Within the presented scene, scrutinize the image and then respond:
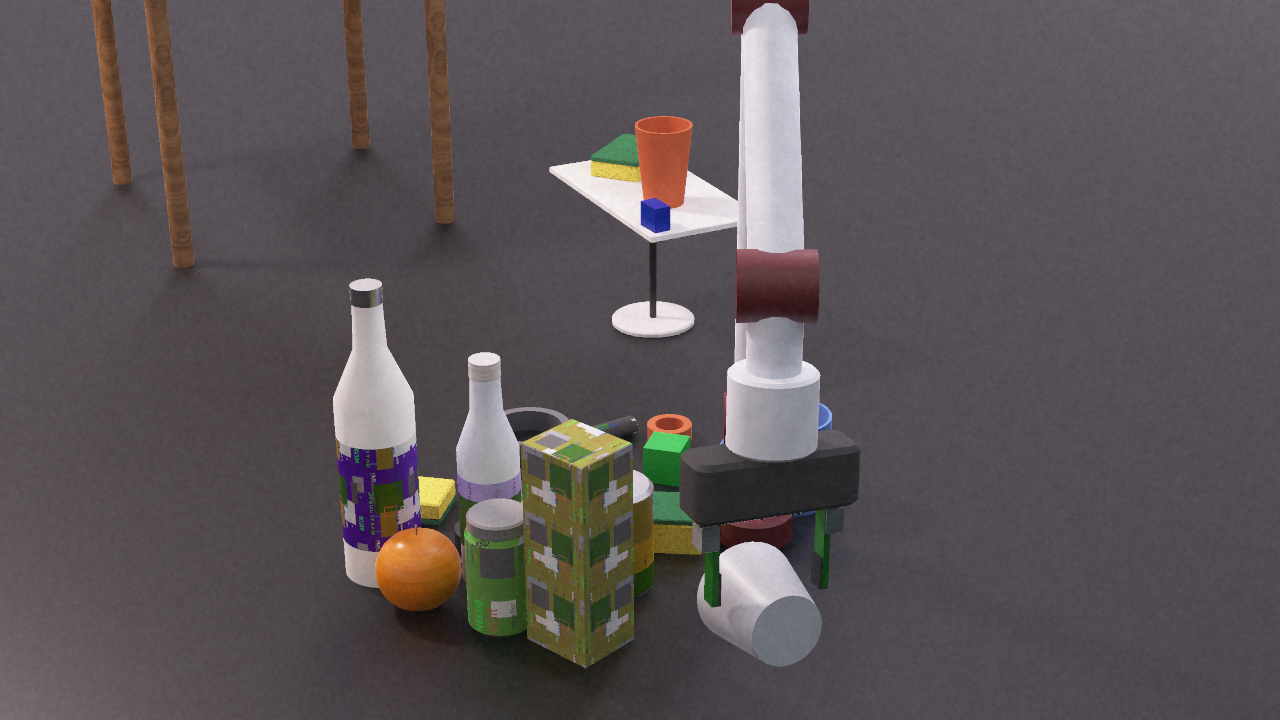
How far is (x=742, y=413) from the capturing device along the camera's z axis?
1560 mm

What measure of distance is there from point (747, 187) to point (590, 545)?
357 mm

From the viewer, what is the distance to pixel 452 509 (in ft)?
6.692

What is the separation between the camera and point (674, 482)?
2.082m

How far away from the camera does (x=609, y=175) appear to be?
2.449m

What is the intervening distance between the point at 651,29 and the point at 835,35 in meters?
0.354

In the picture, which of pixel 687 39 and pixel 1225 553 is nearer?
pixel 1225 553

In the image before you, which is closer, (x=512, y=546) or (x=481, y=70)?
(x=512, y=546)

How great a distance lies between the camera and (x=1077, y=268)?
264.4 centimetres

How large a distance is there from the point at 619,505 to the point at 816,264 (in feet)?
1.082

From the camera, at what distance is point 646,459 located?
208.1cm

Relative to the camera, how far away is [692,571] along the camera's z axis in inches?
75.68

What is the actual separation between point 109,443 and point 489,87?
1415mm

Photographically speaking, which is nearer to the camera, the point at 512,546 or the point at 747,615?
the point at 747,615

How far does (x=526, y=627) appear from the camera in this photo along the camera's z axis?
181.6 centimetres

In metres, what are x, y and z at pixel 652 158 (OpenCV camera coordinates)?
(0.015, -0.238, 2.320)

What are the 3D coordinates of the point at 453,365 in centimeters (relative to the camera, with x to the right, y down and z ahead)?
(-22.5, 0.7, 236.8)
